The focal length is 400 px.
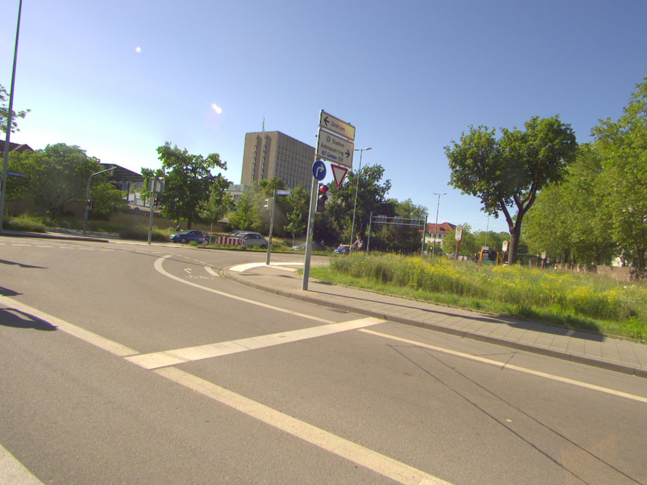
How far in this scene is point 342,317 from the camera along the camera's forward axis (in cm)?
919

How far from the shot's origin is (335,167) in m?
12.5

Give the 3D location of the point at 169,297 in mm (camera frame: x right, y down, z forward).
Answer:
(-3452, 1210, 9246)

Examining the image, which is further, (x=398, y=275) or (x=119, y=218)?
(x=119, y=218)

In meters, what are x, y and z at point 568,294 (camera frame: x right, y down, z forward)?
(7.23, 1.48, 11.28)

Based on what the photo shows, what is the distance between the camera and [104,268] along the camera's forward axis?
42.0 feet

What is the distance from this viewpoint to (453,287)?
525 inches

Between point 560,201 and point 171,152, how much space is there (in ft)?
158

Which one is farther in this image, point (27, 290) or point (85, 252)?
point (85, 252)

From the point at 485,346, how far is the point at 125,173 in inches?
3215

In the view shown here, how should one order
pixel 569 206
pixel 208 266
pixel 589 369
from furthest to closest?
pixel 569 206 → pixel 208 266 → pixel 589 369

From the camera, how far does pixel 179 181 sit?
2064 inches

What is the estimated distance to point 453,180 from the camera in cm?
2596

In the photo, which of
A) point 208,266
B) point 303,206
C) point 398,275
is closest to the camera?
point 398,275

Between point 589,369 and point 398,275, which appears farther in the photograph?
point 398,275

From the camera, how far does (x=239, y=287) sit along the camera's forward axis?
40.2 ft

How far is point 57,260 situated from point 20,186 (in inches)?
1271

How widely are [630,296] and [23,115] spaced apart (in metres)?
75.0

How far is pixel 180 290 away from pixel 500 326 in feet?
26.3

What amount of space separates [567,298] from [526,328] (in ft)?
9.63

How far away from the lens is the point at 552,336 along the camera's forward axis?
8799 millimetres

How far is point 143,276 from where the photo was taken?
12.1 metres

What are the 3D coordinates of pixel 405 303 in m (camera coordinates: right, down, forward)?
(2.43, 1.73, 11.62)
